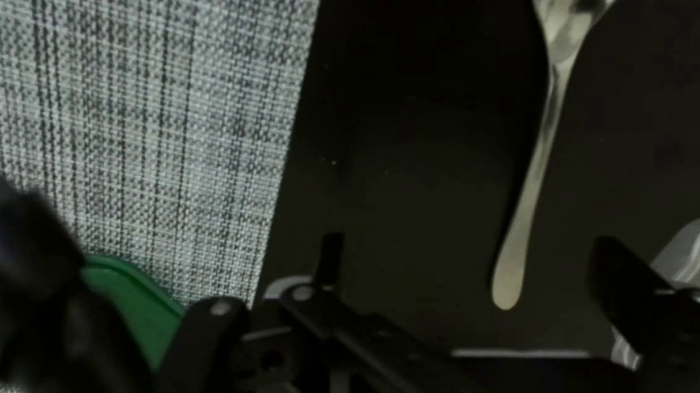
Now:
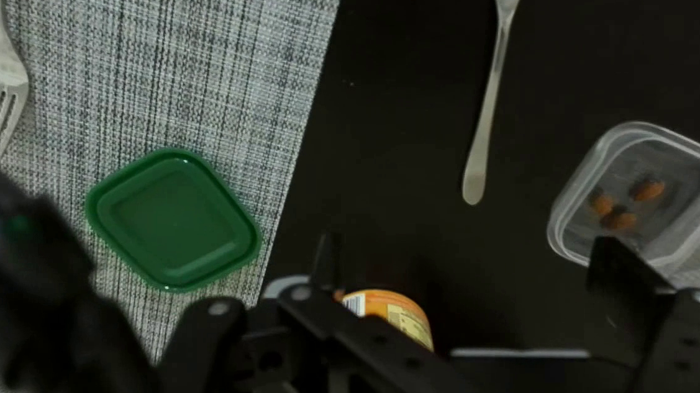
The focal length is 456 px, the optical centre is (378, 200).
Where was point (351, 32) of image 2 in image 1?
[330, 95]
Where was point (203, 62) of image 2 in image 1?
[114, 141]
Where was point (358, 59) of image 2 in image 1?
[341, 131]
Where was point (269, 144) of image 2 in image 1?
[223, 242]
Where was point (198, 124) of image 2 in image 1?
[119, 221]
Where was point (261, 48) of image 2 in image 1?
[197, 120]
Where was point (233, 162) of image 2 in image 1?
[175, 266]
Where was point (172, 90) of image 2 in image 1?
[75, 180]
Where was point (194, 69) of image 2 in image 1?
[103, 150]
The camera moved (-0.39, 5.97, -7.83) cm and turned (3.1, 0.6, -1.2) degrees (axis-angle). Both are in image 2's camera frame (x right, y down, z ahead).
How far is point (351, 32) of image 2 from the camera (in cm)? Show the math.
Match in image 1: (330, 95)
Lens distortion: small
With the camera's turn undone = (330, 95) rotated by (-3.1, -0.6, 1.2) degrees = (328, 120)
Parallax in y = 120 − 32 = 88 px
Pixels from centre = 120 − 200 = -80 px
Depth = (focal length × move down − pixels from centre × move ahead) ÷ parallax = (456 × 5.97 − (-80) × (-7.83)) ÷ 88 = (2722.32 − 626.4) ÷ 88 = 2095.92 ÷ 88 = 23.8 cm
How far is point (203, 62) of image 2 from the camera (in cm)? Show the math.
Match in image 1: (114, 141)
Lens distortion: small
With the camera's turn undone = (114, 141) rotated by (-3.1, -0.6, 1.2) degrees = (110, 160)
Parallax in y = 160 − 62 = 98 px
Pixels from centre = 160 − 200 = -40 px
Depth = (focal length × move down − pixels from centre × move ahead) ÷ parallax = (456 × 5.97 − (-40) × (-7.83)) ÷ 98 = (2722.32 − 313.2) ÷ 98 = 2409.12 ÷ 98 = 24.6 cm
